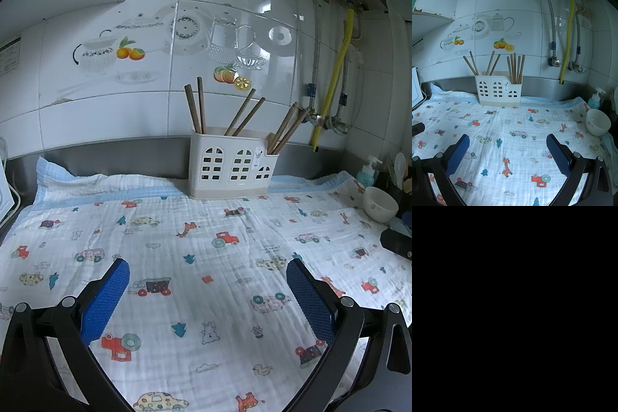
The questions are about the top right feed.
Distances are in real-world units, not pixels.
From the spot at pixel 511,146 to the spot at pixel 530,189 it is 0.13 m.
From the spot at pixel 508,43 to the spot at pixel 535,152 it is 0.46 m.
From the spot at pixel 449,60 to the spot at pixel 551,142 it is 0.60 m.
